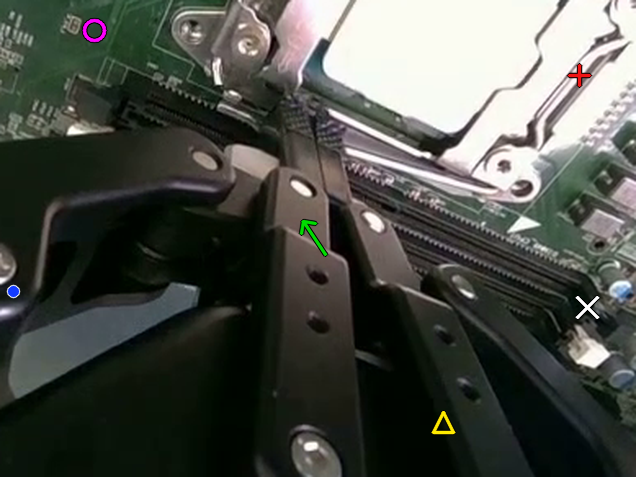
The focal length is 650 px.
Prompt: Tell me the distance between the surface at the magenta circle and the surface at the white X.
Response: About 148 millimetres

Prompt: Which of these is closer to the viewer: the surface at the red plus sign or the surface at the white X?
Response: The surface at the red plus sign

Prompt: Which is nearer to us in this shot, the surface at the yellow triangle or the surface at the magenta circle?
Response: The surface at the yellow triangle

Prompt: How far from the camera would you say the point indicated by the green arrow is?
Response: About 108 millimetres

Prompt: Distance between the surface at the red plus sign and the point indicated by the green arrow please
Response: About 83 millimetres

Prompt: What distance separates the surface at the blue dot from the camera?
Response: About 68 millimetres

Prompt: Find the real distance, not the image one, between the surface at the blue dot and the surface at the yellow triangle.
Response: About 51 millimetres

